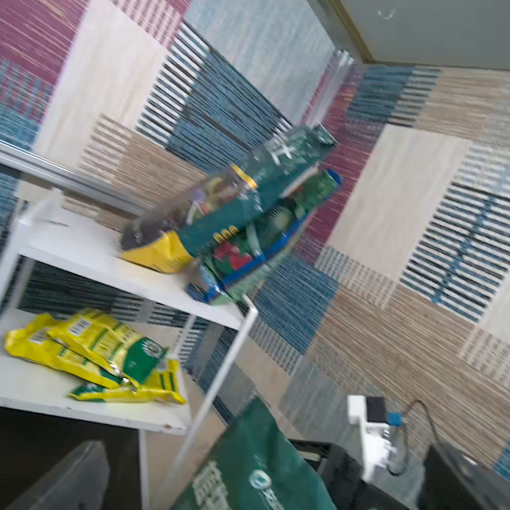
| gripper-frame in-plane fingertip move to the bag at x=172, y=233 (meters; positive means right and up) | (-0.122, -0.069) |
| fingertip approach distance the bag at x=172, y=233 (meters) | 0.340 |
